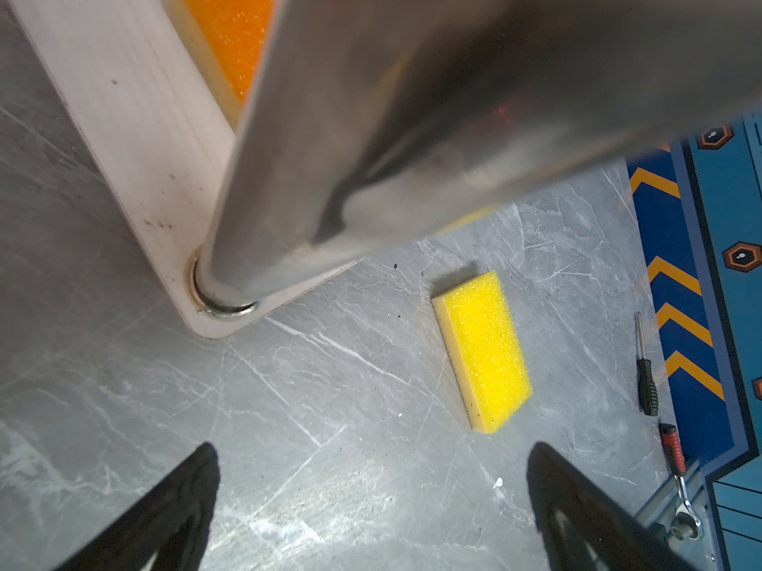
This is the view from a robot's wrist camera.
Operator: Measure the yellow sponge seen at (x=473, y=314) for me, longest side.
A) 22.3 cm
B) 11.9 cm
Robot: B) 11.9 cm
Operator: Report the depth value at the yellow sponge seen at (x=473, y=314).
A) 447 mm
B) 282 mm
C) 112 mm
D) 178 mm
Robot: B) 282 mm
